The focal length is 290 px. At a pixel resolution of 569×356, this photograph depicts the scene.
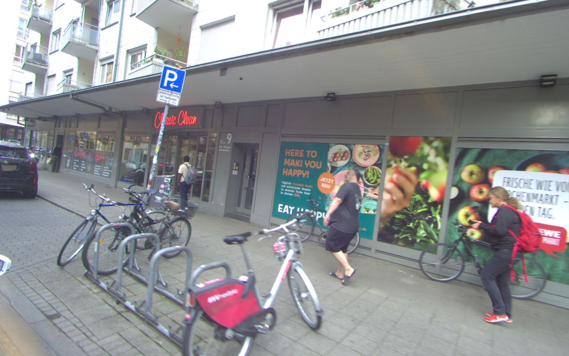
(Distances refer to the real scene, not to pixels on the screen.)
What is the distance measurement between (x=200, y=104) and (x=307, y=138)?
4.49 metres

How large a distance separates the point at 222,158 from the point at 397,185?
539 cm

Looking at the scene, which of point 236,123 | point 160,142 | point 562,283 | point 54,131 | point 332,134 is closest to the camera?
point 562,283

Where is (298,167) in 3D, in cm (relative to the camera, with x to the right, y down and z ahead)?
(31, -46, 739)

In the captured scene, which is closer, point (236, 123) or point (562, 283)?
point (562, 283)

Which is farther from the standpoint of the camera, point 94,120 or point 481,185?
point 94,120

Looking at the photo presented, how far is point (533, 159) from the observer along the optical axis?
4.70 metres

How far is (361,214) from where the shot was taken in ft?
14.6

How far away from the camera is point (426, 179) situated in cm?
564

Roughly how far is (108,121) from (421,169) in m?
14.3

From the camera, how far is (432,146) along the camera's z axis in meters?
5.58

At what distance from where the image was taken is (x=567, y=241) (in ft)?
14.5

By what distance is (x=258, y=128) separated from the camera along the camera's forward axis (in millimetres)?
8286

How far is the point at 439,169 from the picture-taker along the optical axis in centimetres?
550

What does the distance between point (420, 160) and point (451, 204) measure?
3.21 feet

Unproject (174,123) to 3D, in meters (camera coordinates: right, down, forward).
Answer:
(-4.02, -2.16, 10.56)

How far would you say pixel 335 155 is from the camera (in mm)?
6812

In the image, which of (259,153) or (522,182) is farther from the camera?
(259,153)

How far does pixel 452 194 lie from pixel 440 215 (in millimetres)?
437

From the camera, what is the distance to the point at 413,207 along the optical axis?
5696 millimetres

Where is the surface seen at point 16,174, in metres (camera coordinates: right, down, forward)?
(-7.44, -0.31, 8.08)

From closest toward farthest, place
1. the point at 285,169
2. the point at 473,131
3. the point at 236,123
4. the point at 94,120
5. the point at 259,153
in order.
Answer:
the point at 473,131 < the point at 285,169 < the point at 259,153 < the point at 236,123 < the point at 94,120

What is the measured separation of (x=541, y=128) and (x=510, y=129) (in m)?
0.39
